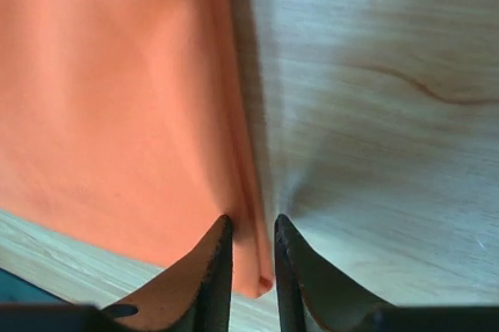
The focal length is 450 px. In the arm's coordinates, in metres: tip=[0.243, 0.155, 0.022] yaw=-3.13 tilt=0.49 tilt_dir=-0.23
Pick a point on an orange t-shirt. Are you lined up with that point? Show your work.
Orange t-shirt: at (65, 77)
Going straight down, the gripper lands at: (255, 224)
Error right in the picture: about -0.070 m
Error up in the picture: about 0.038 m
Picture right, in the arm's axes = (cos(yaw), sin(yaw)) = (cos(-3.13), sin(-3.13)) = (-1.000, -0.012)
Picture up, in the arm's axes = (-sin(yaw), cos(yaw)) = (0.012, -1.000)
Move = error right * picture right + error up * picture up = -0.070 * (-1.000, -0.012) + 0.038 * (0.012, -1.000) = (0.070, -0.037) m
New position = tip + move = (0.243, 0.155) + (0.070, -0.037) = (0.313, 0.118) m
Distance to move = sqrt(0.070^2 + (-0.037)^2) = 0.079 m
Lined up (within 0.02 m)? 0.079 >= 0.02, so no
